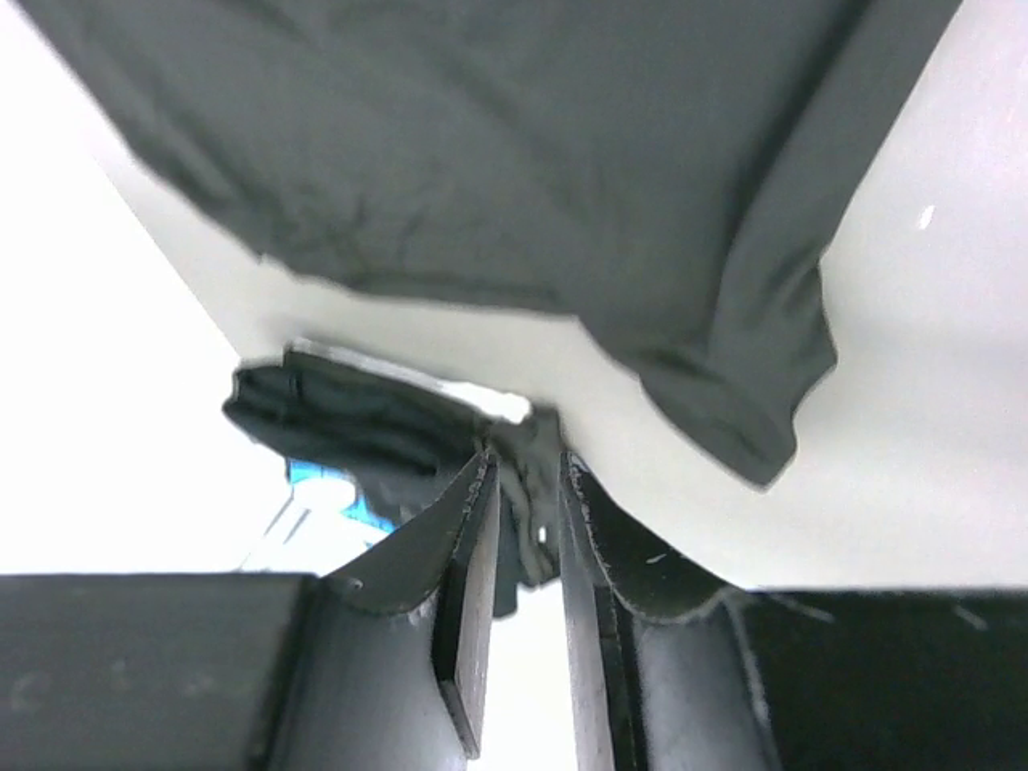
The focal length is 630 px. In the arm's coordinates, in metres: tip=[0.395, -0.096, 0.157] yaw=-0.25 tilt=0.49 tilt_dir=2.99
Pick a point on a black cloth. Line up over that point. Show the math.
Black cloth: at (640, 169)
Where the gripper would land: (708, 172)
Offset right in the image ≈ -0.024 m
Offset up in the image ≈ -0.005 m
Image right, in the arm's axes = (cos(yaw), sin(yaw)) = (cos(-0.25), sin(-0.25)) = (0.969, -0.247)
Image up, in the arm's axes = (-sin(yaw), cos(yaw)) = (0.247, 0.969)
Move = offset right × image right + offset up × image up = -0.024 × (0.969, -0.247) + (-0.005) × (0.247, 0.969) = (-0.024, 0.001) m
New position = tip + move = (0.395, -0.096) + (-0.024, 0.001) = (0.371, -0.095) m
Distance to move = √((-0.024)² + 0.001²) = 0.024 m
Lined up before the move (within 0.02 m)? 0.024 ≥ 0.02, so no
